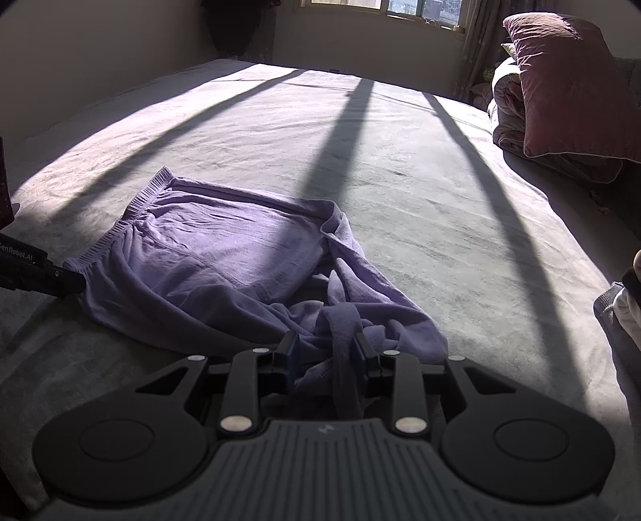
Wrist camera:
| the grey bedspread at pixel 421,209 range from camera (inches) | 16.1 |
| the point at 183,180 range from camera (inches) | 15.0 |
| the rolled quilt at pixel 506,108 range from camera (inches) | 28.7 |
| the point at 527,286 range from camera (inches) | 12.4 |
